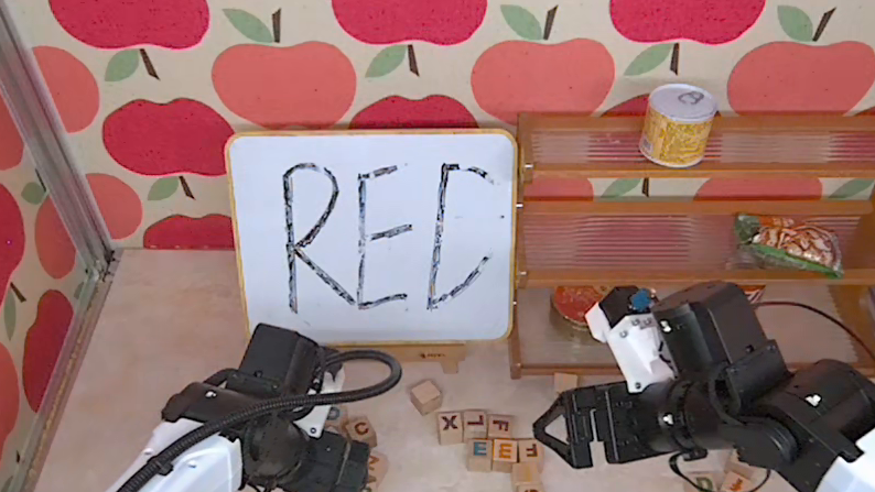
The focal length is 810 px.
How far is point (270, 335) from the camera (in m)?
0.695
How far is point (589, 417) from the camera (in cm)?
66.9
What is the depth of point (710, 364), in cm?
58.5
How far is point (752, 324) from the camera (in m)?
0.575
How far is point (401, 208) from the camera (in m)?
0.986
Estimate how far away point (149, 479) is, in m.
0.537
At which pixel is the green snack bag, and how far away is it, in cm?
(794, 240), 95.5 cm
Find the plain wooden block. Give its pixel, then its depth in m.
(427, 398), 1.032 m
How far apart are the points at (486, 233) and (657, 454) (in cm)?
40.6
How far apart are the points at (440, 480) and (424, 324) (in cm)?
20.2
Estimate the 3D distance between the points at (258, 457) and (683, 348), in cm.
33.5
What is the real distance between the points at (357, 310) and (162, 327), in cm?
31.1
